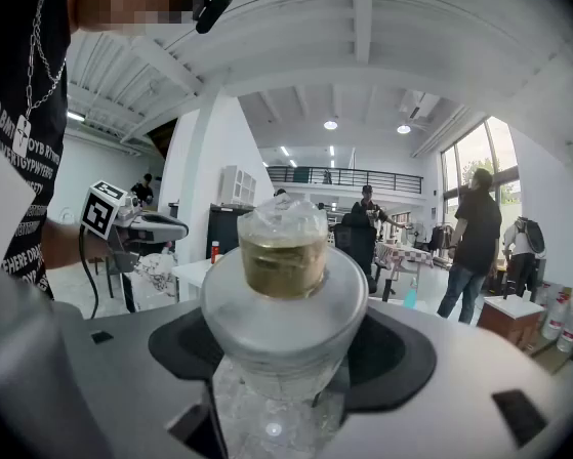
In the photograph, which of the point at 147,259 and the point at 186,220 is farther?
the point at 186,220

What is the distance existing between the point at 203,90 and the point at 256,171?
2737 mm

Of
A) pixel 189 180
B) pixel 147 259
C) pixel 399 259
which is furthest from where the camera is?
pixel 399 259

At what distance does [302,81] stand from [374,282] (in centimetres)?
216.0

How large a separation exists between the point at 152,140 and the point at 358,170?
277.82 inches

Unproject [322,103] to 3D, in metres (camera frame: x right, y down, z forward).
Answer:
(1.427, -4.950, 4.952)

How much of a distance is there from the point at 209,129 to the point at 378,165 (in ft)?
22.141

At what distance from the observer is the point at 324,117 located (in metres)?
5.602

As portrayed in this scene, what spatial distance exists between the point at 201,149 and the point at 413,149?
790.6 centimetres

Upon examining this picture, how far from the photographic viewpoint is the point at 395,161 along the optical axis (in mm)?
5511

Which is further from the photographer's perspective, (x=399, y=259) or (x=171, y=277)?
(x=399, y=259)

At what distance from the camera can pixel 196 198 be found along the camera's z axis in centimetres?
137.2

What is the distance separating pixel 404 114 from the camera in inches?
158.24

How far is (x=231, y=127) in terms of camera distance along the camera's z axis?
277.9cm

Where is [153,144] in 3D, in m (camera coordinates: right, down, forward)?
(-3.036, -1.877, 2.563)

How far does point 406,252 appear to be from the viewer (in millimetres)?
1879

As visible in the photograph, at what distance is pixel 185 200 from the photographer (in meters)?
1.363

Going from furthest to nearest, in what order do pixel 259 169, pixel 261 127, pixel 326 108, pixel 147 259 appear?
1. pixel 261 127
2. pixel 326 108
3. pixel 259 169
4. pixel 147 259

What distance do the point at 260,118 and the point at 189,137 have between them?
5329 mm

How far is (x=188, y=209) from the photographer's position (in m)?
1.354

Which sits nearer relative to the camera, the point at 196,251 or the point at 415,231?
the point at 196,251

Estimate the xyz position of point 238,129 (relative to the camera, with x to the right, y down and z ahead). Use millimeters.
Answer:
(-1097, -2253, 3020)

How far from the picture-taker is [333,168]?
6.458 meters
